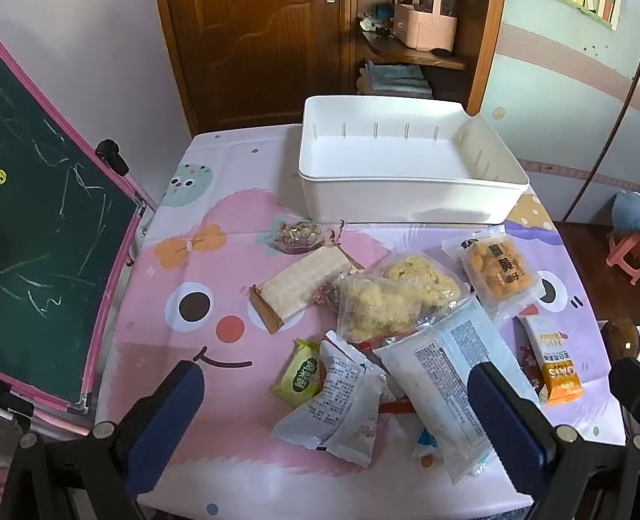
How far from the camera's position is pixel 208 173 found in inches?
20.46

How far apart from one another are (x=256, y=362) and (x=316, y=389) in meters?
0.07

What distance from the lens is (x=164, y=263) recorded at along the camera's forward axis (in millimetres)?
404

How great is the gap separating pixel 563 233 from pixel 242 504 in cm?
178.4

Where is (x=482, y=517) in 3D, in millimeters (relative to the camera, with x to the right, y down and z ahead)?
(161, 255, 201)

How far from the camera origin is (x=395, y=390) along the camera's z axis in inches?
10.95

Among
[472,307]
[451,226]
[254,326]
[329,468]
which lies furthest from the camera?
[451,226]

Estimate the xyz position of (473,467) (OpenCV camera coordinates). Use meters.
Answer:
(0.146, 0.197, 0.225)

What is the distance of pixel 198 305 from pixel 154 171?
3.903 feet

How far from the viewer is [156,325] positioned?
0.34 m

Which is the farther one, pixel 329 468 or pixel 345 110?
pixel 345 110

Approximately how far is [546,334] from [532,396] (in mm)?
84

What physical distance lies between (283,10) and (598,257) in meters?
2.03

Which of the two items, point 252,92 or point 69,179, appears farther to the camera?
point 252,92

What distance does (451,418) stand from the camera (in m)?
0.23

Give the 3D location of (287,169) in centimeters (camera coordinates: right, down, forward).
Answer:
(-5.4, -15.2, 51.2)

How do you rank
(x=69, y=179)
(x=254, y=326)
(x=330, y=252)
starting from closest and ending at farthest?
(x=254, y=326)
(x=330, y=252)
(x=69, y=179)

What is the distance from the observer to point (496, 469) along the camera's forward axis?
226 mm

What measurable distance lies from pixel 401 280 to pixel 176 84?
1.64 m

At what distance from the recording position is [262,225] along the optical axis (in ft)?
1.43

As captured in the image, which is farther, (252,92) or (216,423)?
(252,92)

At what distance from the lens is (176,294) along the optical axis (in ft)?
1.22

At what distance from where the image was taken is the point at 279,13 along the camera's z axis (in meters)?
1.12
